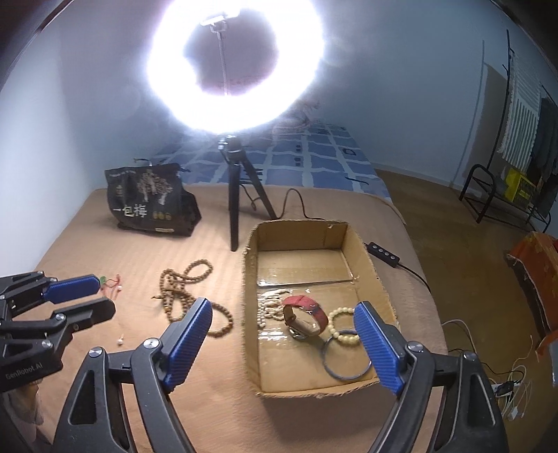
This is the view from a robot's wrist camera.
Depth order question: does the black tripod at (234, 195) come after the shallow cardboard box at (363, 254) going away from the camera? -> Yes.
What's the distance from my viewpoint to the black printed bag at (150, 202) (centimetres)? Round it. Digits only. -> 38
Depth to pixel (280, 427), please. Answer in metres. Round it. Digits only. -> 0.18
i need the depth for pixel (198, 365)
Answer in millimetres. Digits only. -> 231
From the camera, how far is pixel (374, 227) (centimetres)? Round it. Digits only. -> 45
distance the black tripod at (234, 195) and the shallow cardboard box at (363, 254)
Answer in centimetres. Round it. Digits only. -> 23
